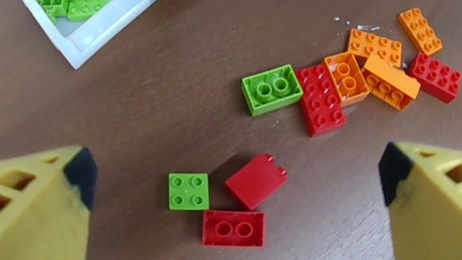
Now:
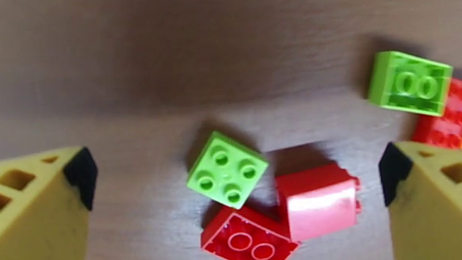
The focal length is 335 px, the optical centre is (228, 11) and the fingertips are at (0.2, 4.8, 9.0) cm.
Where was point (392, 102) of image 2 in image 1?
[260, 103]
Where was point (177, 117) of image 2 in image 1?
[148, 179]
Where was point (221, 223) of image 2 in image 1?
[203, 223]
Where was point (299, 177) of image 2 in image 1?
[238, 174]
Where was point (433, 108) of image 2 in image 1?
[296, 92]
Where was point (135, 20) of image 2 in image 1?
[101, 140]
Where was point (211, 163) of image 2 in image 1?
[174, 187]
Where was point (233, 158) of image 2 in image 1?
[184, 178]
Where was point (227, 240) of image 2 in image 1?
[215, 232]
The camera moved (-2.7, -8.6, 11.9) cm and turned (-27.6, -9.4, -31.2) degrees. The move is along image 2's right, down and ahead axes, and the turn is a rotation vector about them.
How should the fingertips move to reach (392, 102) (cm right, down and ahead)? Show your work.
In image 1: (260, 103)
Lens distortion: small
Corrected for the turn = (260, 103) rotated by (27.6, 9.4, 31.2) degrees = (304, -35)
Parallax in y = -35 - 102 = -137 px
Pixels from centre = -35 - 11 = -46 px
Depth = (focal length * move down - pixels from centre * move ahead) / parallax = (335 * (-8.6) - (-46) * 11.9) / (-137) = (-2881 - (-547.4)) / (-137) = -2333.6 / (-137) = 17.0 cm
Right of the camera ~ 9.5 cm
Down from the camera ~ 5.3 cm
From the fingertips = (right, down, depth) - fingertips = (9.5, 5.3, 17.0) - (0.2, 4.8, 9.0) = (9.3, 0.5, 8.0) cm
Is that point where the fingertips would close? no
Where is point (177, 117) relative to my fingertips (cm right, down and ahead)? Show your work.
In image 1: (148, 179)
Lens distortion: too large to triangulate
Estimated depth ~ 17.4 cm
Right of the camera ~ -2.8 cm
Down from the camera ~ 5.8 cm
From the fingertips = (right, down, depth) - fingertips = (-2.8, 5.8, 17.4) - (0.2, 4.8, 9.0) = (-3.0, 1.0, 8.4) cm
Is that point where the fingertips would close? no
